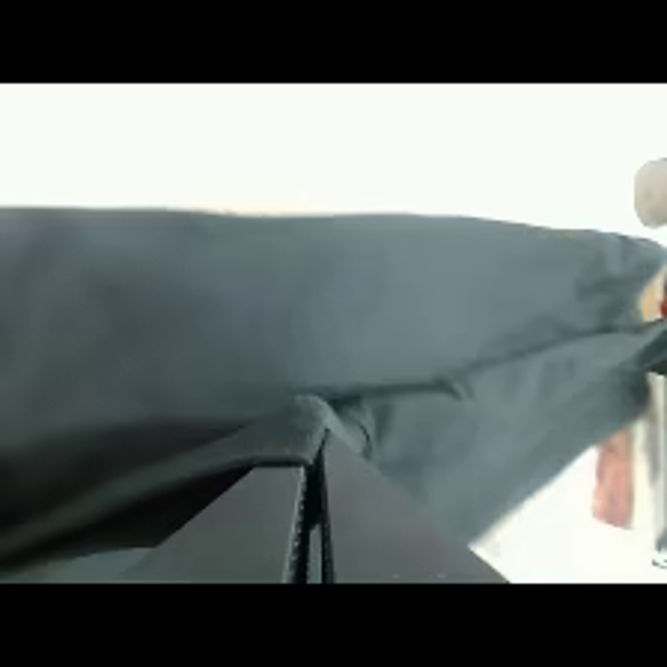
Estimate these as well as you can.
Input: How far is it from point x=519, y=159 over to point x=329, y=135? I need it in centimeters. Number only.
Output: 21.7
Input: What's the length of the vector from point x=418, y=200 to point x=448, y=183? I need it in centimeters. Number only.
Output: 3.7
Input: Which sits further from the lens, point x=329, y=135 or point x=507, y=212?
Output: point x=507, y=212
Input: What distance is point x=463, y=195 from the camera at? I need it in centimeters. Number only.
Output: 48.2
Input: What is the depth value of point x=623, y=206? I need it in centimeters. Number only.
Output: 70.3
